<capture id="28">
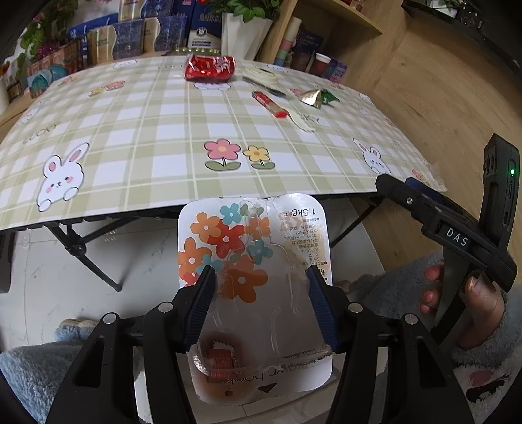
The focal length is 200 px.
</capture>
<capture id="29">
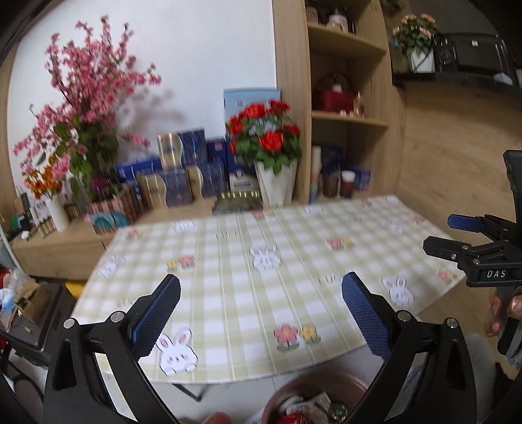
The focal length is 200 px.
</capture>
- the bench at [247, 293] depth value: 40.0 cm
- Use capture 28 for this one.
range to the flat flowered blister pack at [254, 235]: 14.0 cm
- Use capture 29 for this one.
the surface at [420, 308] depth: 29.9 cm
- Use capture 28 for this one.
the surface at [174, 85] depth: 28.7 cm
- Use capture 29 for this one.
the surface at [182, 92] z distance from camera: 81.5 cm
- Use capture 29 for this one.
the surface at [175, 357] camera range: 25.8 cm
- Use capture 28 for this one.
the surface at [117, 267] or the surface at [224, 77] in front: The surface at [224, 77]
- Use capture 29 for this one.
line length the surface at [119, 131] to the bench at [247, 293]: 105.2 cm
